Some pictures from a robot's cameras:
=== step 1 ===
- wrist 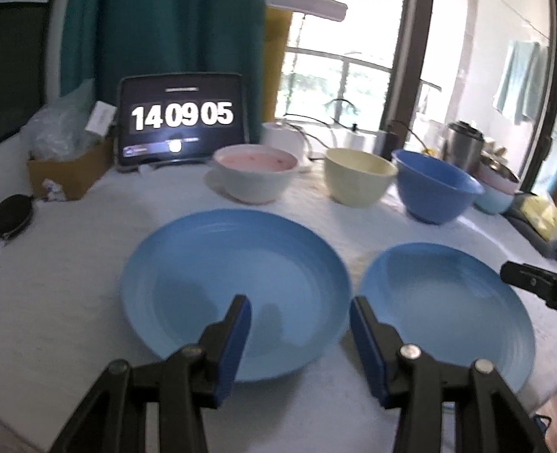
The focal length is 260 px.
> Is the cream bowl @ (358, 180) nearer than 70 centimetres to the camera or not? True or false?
True
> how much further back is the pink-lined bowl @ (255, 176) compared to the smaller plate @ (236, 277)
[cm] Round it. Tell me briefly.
Around 7 centimetres, I think.
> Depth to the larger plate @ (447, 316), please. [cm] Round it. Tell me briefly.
About 20 centimetres.
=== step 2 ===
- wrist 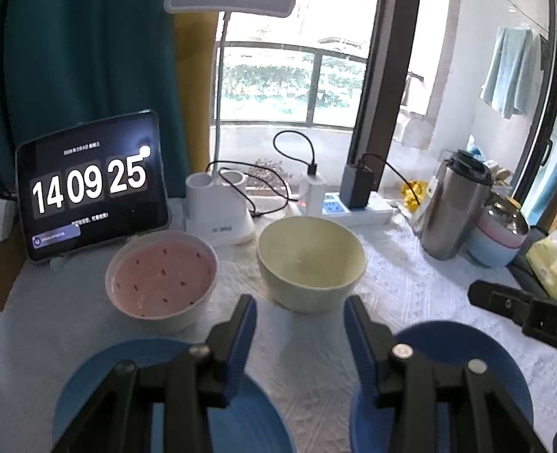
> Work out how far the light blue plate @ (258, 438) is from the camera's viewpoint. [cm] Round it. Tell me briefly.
14 centimetres or so.
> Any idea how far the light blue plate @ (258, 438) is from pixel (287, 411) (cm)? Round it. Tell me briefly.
Just about 5 centimetres.
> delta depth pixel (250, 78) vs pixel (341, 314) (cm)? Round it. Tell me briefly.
Roughly 135 centimetres.
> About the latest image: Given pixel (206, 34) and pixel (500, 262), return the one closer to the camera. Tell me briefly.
That's pixel (206, 34).
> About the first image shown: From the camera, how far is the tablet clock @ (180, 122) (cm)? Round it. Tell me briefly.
About 42 centimetres from the camera.
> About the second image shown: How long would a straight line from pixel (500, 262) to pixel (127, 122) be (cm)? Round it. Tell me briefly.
The distance is about 63 centimetres.
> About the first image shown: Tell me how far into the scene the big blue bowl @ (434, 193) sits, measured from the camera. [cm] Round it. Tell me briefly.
The camera is 31 centimetres from the big blue bowl @ (434, 193).
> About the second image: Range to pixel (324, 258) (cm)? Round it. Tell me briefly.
32 centimetres or so.
